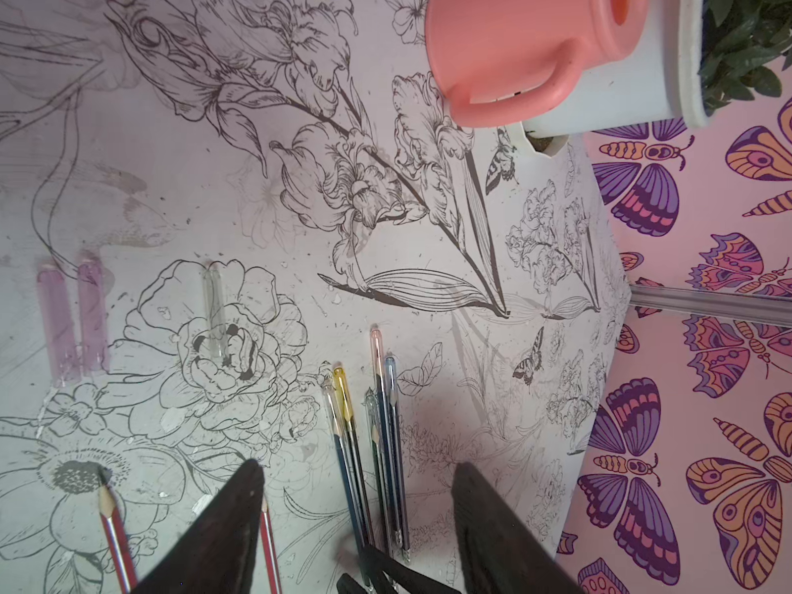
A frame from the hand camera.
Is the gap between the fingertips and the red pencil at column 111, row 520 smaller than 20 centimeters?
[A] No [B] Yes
B
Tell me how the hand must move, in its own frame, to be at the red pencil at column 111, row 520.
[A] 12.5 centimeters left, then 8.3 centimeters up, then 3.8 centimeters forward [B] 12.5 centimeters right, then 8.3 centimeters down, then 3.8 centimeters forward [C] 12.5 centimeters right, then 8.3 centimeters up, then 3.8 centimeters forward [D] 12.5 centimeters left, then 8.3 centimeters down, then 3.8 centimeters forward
D
